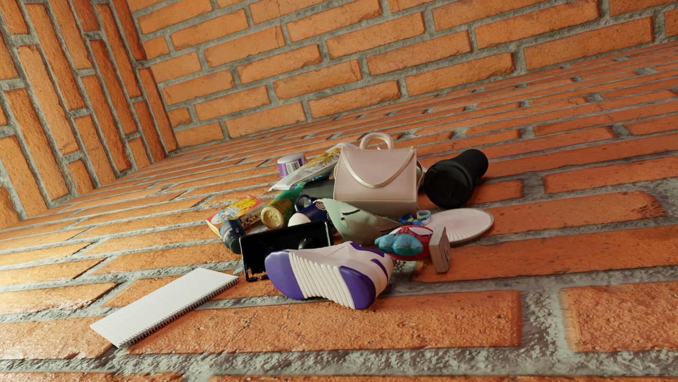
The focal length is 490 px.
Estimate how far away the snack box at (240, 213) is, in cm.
132.6
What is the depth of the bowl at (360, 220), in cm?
96.1
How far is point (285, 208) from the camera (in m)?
1.254
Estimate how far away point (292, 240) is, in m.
0.919
